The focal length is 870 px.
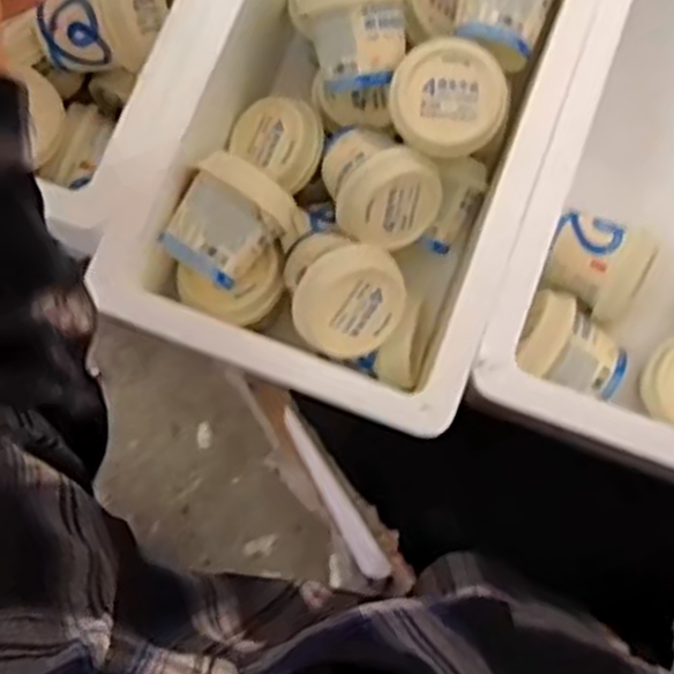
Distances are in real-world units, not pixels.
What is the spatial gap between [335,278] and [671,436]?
0.688 ft

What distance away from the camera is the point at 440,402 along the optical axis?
48.9 cm

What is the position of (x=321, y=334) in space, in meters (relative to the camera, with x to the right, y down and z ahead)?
(-0.009, -0.004, 0.528)

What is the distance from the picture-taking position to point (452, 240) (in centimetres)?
60.2

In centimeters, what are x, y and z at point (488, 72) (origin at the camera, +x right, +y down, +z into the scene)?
(9.3, -16.2, 51.3)

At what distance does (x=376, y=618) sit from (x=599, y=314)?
0.341m

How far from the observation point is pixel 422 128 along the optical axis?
1.728 feet

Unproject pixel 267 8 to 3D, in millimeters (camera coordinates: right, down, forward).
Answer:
(-47, -225, 577)

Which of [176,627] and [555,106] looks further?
[555,106]

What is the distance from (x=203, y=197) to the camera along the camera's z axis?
1.714 feet

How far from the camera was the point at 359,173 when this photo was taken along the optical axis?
0.528 m

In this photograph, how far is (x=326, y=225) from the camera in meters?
0.581

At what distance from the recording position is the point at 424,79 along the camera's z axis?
52.0 cm

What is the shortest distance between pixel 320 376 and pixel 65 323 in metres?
0.167

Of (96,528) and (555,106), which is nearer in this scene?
(96,528)

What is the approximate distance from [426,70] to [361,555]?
409mm

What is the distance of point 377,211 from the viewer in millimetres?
540

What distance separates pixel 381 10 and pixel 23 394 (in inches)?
12.96

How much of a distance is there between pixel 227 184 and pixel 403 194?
0.109 meters

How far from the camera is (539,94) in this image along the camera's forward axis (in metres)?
0.504
